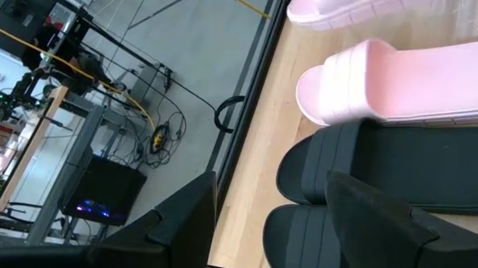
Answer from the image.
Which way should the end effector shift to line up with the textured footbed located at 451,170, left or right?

Right.

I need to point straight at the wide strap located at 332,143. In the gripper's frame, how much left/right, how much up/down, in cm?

8.6 centimeters to the right, 6.5 centimeters down.

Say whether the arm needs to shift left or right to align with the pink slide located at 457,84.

Right.

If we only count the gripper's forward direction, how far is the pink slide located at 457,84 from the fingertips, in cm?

18.1 centimeters.

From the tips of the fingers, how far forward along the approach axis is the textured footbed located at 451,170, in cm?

13.0 centimeters.

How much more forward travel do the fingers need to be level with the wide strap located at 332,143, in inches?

7.5 inches.

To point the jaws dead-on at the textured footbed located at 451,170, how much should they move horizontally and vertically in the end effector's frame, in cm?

17.3 centimeters to the right, 6.5 centimeters down.

